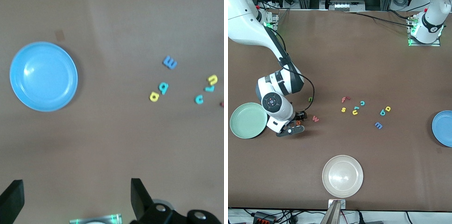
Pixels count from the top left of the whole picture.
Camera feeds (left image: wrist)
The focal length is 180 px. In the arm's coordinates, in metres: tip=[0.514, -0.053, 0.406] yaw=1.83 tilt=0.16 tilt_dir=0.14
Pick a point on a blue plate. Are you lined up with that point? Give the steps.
Blue plate: at (43, 76)
Where the gripper would land: (88, 101)
Gap right in the picture ~ -0.134 m
Gap up in the picture ~ 0.080 m
Picture right, in the arm's axes = (cos(yaw), sin(yaw)) = (cos(1.83), sin(1.83)) = (-0.256, 0.967)
Picture up, in the arm's axes = (-sin(yaw), cos(yaw)) = (-0.967, -0.256)
Move = gap right * picture right + gap up * picture up = -0.134 * (-0.256, 0.967) + 0.080 * (-0.967, -0.256) = (-0.043, -0.150) m
New position = tip + move = (0.514, -0.053) + (-0.043, -0.150) = (0.471, -0.203) m
Length of the move = sqrt((-0.043)**2 + (-0.150)**2) = 0.156 m
Lined up (within 0.02 m)? 0.156 >= 0.02, so no
